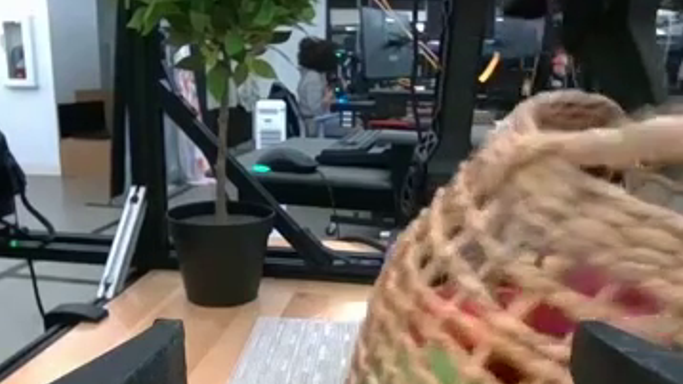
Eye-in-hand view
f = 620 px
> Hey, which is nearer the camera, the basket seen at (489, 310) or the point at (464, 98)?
the basket seen at (489, 310)
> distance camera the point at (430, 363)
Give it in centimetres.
28.6 centimeters
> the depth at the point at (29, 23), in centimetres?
503.3 centimeters
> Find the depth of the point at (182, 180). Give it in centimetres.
77.2 centimeters
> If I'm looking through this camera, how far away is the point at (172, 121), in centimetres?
74.4 centimeters
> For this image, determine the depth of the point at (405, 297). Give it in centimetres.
31.6 centimeters
